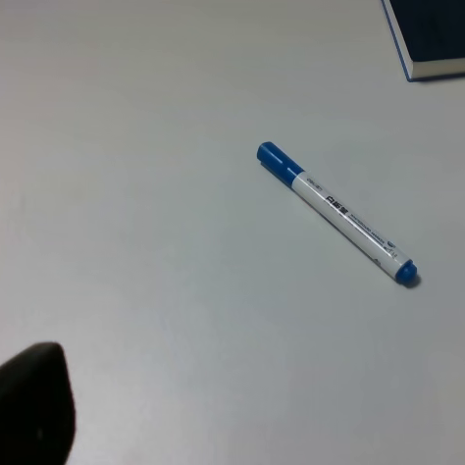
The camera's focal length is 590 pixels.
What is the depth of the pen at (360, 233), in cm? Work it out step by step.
Real size ≈ 14.0 cm
Endpoints: (260, 145), (415, 281)
Size in the image = √((415 - 260)² + (281 - 145)²) = 206 px
Depth = focal length × real size / size in the image = 590 × 14.0 / 206 = 40.1 cm
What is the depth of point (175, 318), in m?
0.357
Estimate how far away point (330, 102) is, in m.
0.453
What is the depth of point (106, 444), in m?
0.317
